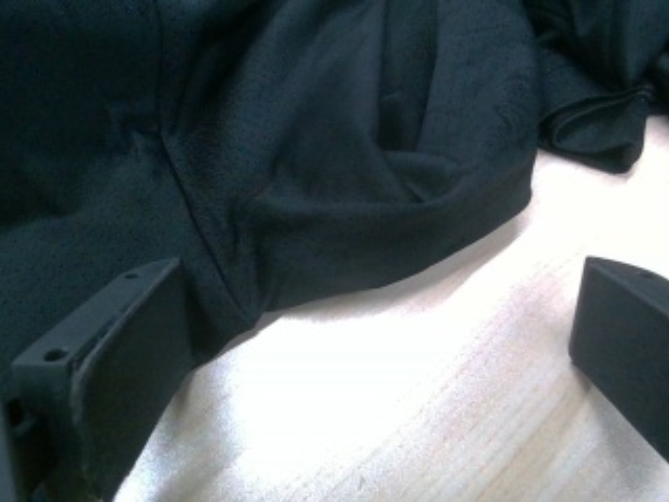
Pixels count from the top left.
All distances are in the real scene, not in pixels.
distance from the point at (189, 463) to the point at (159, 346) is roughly 2.6 centimetres
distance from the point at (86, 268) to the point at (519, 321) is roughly 10.1 centimetres
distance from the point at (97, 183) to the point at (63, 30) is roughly 3.5 centimetres
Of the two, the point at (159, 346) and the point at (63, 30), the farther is the point at (63, 30).
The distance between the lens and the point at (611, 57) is 11.9 centimetres.
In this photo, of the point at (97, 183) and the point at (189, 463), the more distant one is the point at (97, 183).
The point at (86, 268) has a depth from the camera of 10.3 centimetres.
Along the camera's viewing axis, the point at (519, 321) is 10.7 centimetres out.
